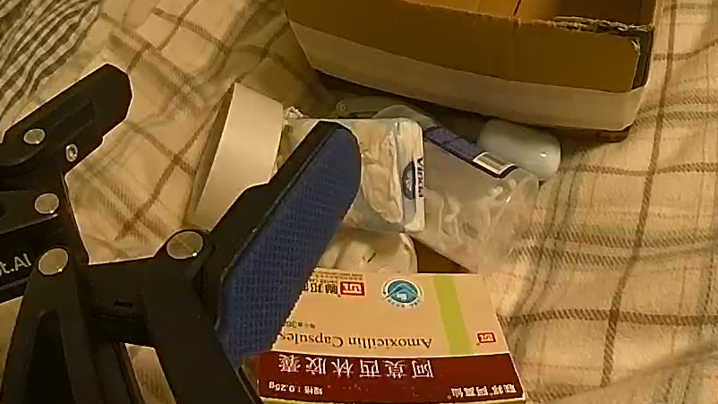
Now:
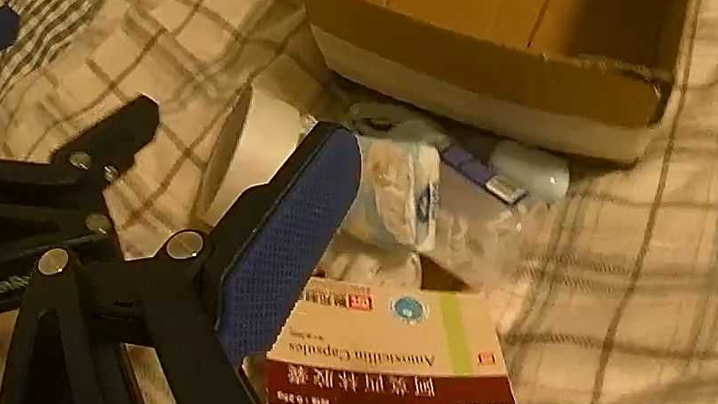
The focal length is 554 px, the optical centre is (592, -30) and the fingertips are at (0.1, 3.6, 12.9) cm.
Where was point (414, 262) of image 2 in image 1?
[408, 247]
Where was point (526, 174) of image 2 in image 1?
[516, 151]
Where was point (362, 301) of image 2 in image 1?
[353, 287]
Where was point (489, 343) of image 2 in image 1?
[488, 323]
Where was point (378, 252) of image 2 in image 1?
[369, 237]
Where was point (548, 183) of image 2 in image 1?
[539, 159]
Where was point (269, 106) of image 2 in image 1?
[247, 100]
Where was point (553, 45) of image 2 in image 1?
[532, 16]
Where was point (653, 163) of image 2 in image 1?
[645, 132]
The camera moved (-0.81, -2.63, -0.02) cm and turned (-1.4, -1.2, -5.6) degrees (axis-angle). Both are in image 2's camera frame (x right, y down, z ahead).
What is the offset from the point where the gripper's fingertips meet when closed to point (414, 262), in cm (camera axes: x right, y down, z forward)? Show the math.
In image 1: (408, 247)
Lens distortion: too large to triangulate
Depth by eye: about 24.5 cm
Right of the camera: about -9.1 cm
Down from the camera: about 14.9 cm
Offset = (right, down, depth) - fingertips = (-9.1, 14.9, 24.5) - (0.1, 3.6, 12.9) = (-9.2, 11.3, 11.6) cm
Is that point where the fingertips would close? no
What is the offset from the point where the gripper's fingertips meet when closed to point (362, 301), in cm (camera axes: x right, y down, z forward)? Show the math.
In image 1: (353, 287)
Lens distortion: too large to triangulate
Depth by eye: about 19.7 cm
Right of the camera: about -10.1 cm
Down from the camera: about 14.6 cm
Offset = (right, down, depth) - fingertips = (-10.1, 14.6, 19.7) - (0.1, 3.6, 12.9) = (-10.2, 11.0, 6.8) cm
Is that point where the fingertips would close? no
